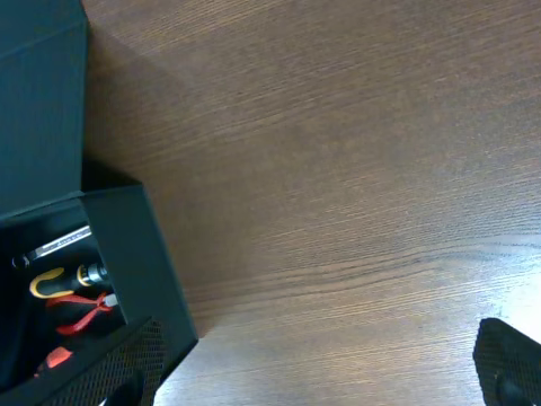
Q1. Quick one: lateral offset from the jaws to the screwdriver @ x=58, y=282?
A1. About 27.6 cm left.

Q2. How far should I advance the hand so its fingertips are level with the screwdriver @ x=58, y=282?
A2. 23.8 cm or so.

